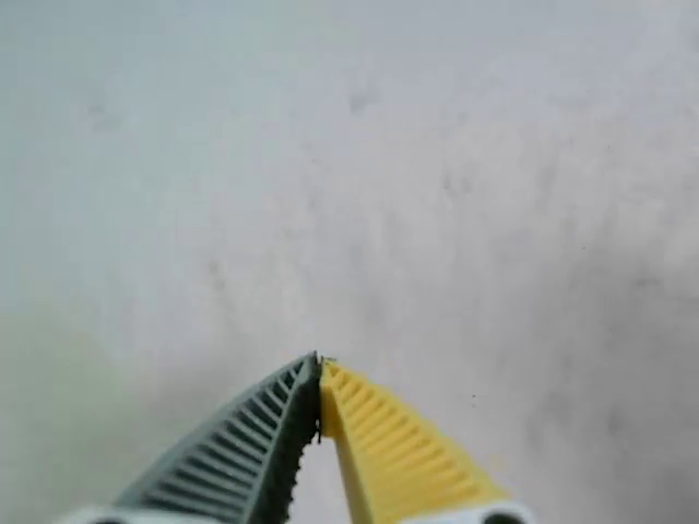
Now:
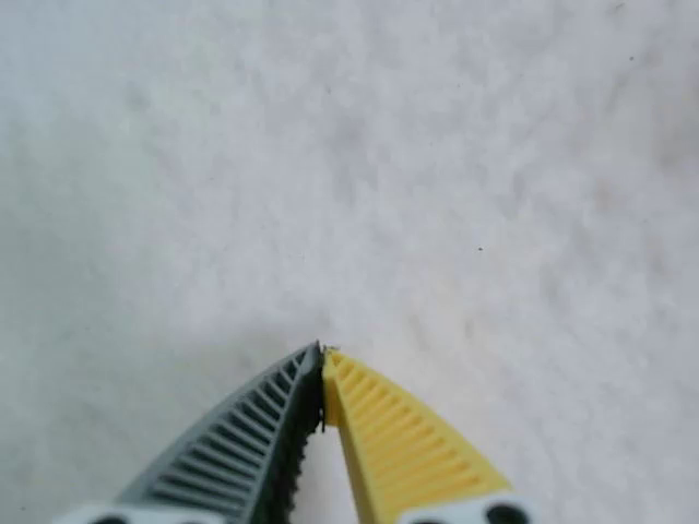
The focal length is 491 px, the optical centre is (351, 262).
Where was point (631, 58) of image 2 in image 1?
[583, 244]
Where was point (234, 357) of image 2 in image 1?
hidden
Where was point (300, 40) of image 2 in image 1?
[338, 228]
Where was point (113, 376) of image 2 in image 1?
hidden
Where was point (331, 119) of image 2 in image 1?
[360, 285]
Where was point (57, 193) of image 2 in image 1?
[149, 338]
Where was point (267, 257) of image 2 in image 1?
hidden
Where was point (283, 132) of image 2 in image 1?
[324, 294]
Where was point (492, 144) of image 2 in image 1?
[482, 306]
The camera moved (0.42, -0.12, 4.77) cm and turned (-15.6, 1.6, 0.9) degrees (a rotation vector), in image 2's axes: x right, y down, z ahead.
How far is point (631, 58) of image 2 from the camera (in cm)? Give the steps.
In image 1: (583, 244)
Lens distortion: small
Corrected for the turn = (583, 244) rotated by (15.6, -1.6, -0.9) degrees = (576, 103)
Disparity in x = 576 - 631 = -55 px
Pixels from centre = 576 - 351 = 225 px
Depth = (focal length × move right - pixels from centre × move ahead) / disparity = (491 × 0.42 - 225 × 4.77) / (-55) = (206.22 - 1073.25) / (-55) = -867.03 / (-55) = 15.8 cm
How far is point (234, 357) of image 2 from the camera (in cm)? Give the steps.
In image 1: hidden, so can't triangulate
Estimated depth ≈ 14.8 cm
